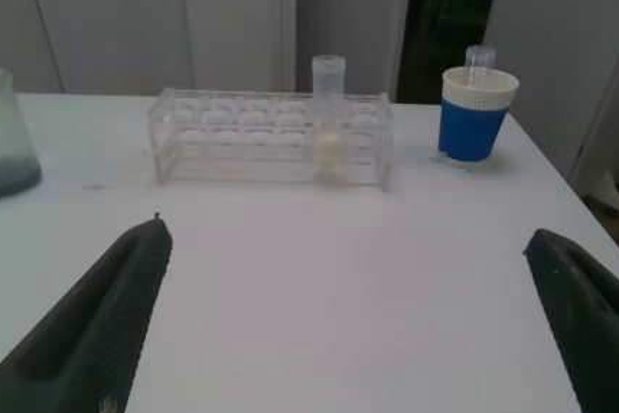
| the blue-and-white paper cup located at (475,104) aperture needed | 6.4 cm. |
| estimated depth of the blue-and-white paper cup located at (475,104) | 47.7 cm. |
